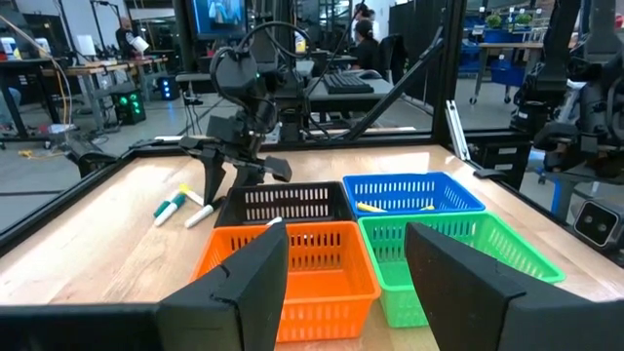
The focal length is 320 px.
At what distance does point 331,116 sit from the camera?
45.15 inches

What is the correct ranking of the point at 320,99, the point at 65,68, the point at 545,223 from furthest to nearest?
the point at 65,68
the point at 320,99
the point at 545,223

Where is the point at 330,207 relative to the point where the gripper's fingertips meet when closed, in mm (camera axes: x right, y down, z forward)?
(11, 20, 332)

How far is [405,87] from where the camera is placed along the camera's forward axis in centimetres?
73.7

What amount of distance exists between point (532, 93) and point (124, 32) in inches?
166.53

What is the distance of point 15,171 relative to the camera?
9.095 ft

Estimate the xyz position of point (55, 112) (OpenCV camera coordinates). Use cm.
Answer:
(-289.8, -74.3, 348.4)

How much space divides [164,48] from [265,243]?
15.436ft

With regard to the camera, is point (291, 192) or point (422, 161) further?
point (422, 161)

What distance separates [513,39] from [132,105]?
15.232ft

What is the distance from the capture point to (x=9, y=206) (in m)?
2.15

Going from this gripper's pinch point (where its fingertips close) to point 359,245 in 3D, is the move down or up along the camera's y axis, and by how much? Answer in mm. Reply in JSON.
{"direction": "down", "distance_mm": 44}

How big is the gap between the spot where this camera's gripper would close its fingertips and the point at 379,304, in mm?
224

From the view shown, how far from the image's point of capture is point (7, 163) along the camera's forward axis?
295.9 centimetres

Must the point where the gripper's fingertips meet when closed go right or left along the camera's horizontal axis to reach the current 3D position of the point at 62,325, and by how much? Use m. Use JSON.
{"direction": "left", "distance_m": 0.039}

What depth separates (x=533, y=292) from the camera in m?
0.06

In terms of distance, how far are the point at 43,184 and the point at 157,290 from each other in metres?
2.92

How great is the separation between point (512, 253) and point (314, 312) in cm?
20.9

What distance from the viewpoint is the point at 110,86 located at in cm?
364.6

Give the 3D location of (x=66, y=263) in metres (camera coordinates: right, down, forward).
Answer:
(-0.297, 0.101, 0.373)

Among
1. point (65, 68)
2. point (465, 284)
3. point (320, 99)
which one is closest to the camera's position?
point (465, 284)

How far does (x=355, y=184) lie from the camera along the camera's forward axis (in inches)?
17.77

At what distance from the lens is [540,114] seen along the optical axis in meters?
0.78

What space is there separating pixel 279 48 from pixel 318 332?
0.45 m

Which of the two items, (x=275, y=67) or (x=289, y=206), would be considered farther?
(x=275, y=67)

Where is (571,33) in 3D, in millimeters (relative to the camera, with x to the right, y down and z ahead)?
(548, -310, 666)

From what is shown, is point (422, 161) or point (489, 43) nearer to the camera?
point (422, 161)
